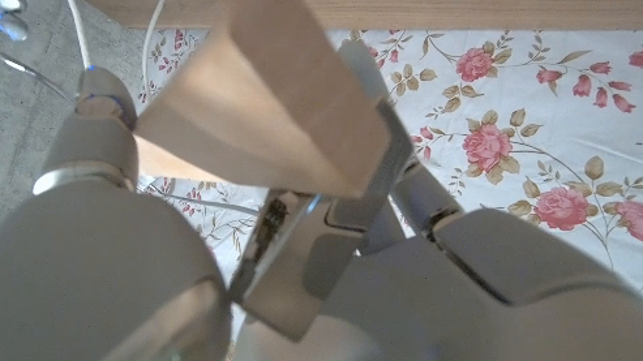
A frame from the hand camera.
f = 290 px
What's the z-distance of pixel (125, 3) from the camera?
About 67.8 centimeters

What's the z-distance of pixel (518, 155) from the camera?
About 40.8 centimeters

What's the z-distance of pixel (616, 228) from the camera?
About 35.6 centimeters

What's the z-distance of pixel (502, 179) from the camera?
About 41.0 centimeters

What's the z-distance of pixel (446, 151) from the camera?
About 44.6 centimeters

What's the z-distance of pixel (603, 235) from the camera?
About 35.9 centimeters

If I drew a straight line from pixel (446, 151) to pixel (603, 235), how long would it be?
About 18.9 centimeters

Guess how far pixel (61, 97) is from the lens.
About 71.0 centimeters

